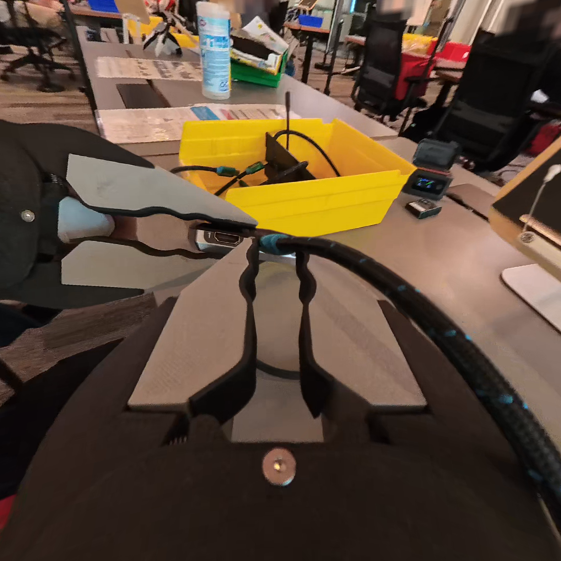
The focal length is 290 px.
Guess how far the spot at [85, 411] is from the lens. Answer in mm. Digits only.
63
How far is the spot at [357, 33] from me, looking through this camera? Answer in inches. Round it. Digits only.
178
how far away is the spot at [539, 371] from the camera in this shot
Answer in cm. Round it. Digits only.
32
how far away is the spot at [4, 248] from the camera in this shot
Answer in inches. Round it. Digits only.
5
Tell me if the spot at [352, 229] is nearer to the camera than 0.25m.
no
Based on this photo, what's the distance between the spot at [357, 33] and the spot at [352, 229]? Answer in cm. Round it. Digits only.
581
